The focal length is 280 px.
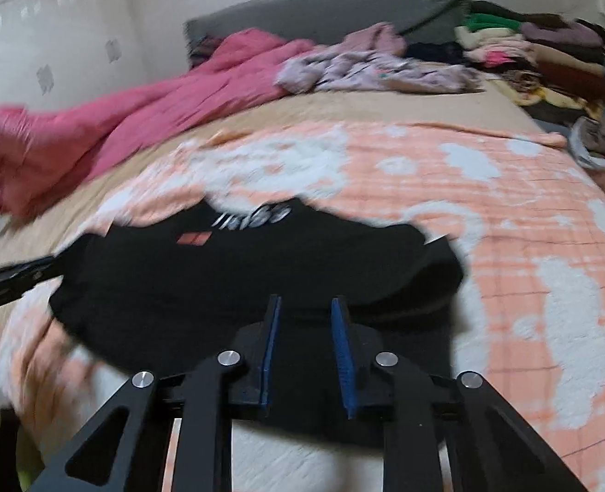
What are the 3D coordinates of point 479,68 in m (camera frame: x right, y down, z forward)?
(0.984, -0.975, 1.112)

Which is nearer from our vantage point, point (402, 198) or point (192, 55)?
point (402, 198)

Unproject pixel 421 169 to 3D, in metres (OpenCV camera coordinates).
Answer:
(0.178, -0.114, 0.386)

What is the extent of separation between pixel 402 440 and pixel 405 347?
13.7 cm

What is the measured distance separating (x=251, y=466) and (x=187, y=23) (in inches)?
107.96

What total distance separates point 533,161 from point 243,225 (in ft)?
1.616

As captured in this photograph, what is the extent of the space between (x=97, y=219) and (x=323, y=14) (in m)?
1.918

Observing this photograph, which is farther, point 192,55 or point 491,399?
point 192,55

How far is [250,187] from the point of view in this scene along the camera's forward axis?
1.374 ft

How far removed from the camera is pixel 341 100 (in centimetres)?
75.2

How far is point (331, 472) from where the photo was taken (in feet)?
0.451

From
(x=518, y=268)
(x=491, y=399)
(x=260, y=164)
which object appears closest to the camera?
(x=491, y=399)

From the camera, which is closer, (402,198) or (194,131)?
(402,198)

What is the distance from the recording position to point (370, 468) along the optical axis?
0.134 m

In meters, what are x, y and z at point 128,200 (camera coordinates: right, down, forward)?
(-0.357, -0.089, 0.498)

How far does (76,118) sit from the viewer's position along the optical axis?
25.52 inches

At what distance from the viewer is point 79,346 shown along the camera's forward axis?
23.4 cm

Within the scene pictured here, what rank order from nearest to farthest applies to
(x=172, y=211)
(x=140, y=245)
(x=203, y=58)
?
(x=140, y=245) < (x=172, y=211) < (x=203, y=58)

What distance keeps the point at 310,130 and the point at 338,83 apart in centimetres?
42.9

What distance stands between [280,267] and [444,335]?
155mm

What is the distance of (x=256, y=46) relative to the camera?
1.419 m

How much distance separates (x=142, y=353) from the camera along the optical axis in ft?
0.701

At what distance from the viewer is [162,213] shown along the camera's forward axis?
41.3 centimetres
